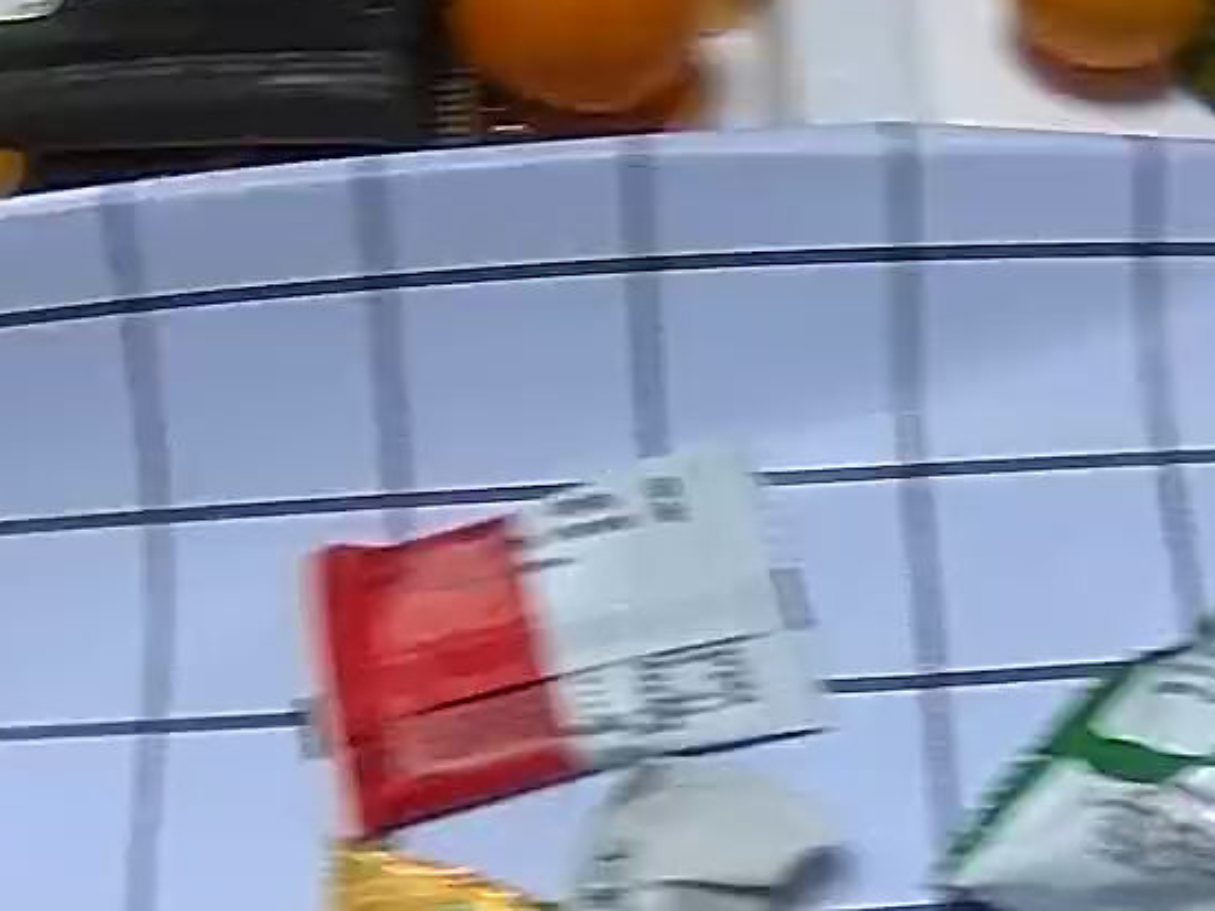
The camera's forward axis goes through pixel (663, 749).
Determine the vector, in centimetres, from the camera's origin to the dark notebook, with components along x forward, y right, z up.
(27.7, -10.2, 11.3)
